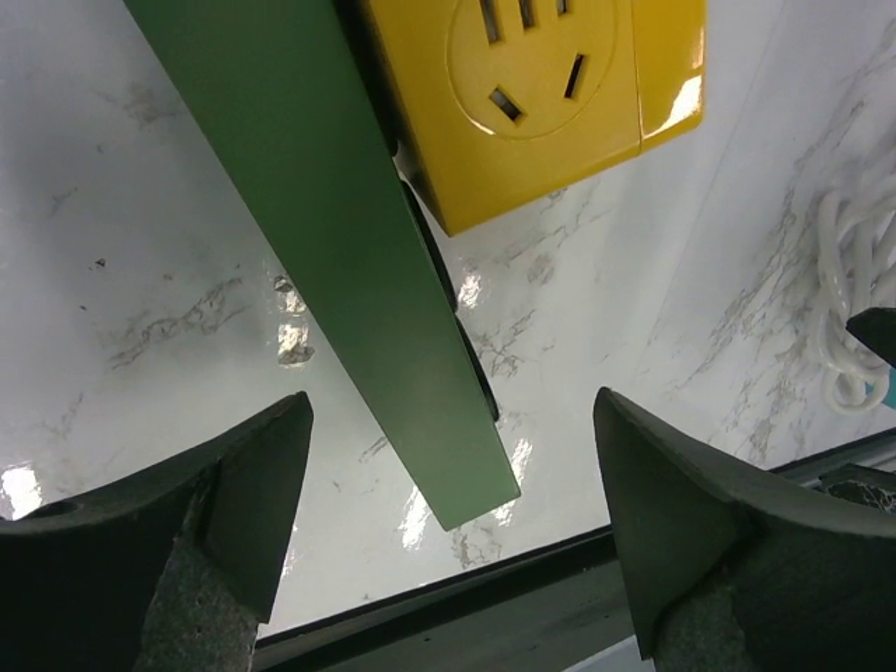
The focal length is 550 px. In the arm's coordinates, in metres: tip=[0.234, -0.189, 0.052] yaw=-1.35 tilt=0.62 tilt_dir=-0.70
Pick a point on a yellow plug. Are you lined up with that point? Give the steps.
Yellow plug: pixel (524, 97)
Spot straight below the gripper: (450, 406)
Error right in the picture ≈ 0.004 m
Error up in the picture ≈ 0.080 m
Picture right, in the arm's axes = (cos(yaw), sin(yaw)) = (cos(-1.35), sin(-1.35)) = (0.219, -0.976)
Picture up, in the arm's axes = (-sin(yaw), cos(yaw)) = (0.976, 0.219)
Move = error right * picture right + error up * picture up = 0.004 * (0.219, -0.976) + 0.080 * (0.976, 0.219) = (0.079, 0.014) m
Goal = tip + move = (0.234, -0.189) + (0.079, 0.014) = (0.313, -0.175) m
Distance to move = sqrt(0.079^2 + 0.014^2) = 0.080 m
Lined up (within 0.02 m)? 0.080 >= 0.02, so no
